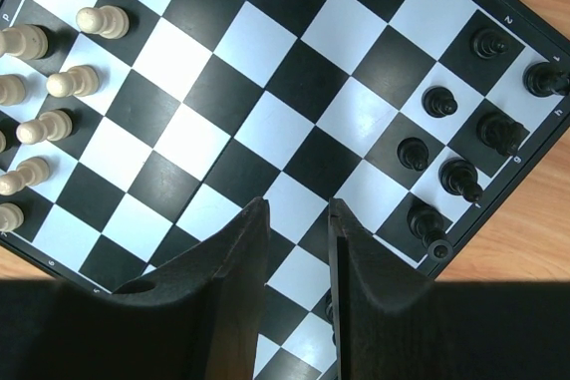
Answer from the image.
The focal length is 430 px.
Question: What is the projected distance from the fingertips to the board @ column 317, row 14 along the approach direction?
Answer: ~11.0 cm

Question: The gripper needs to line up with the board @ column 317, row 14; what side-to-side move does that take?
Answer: Right: 0.7 cm

